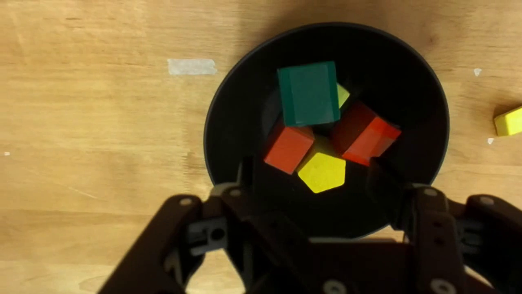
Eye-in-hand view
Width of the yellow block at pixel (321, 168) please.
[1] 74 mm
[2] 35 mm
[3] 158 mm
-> [2]
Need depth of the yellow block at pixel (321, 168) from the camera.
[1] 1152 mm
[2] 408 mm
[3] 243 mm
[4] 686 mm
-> [3]
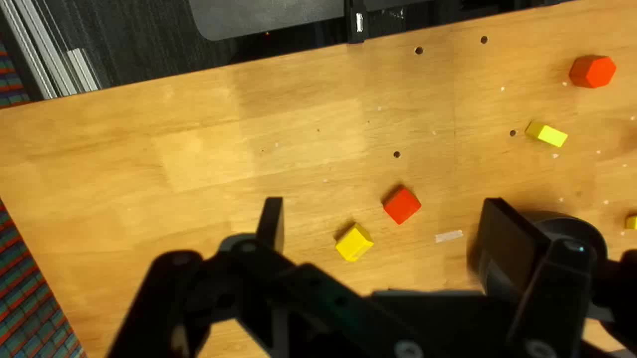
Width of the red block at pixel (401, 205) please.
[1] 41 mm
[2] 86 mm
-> [1]
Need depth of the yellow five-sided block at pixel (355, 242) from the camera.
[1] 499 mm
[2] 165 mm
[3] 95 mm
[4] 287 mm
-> [1]
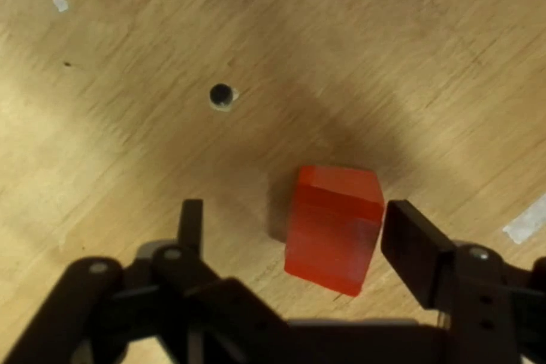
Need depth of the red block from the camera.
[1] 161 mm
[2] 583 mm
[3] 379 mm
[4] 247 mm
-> [1]
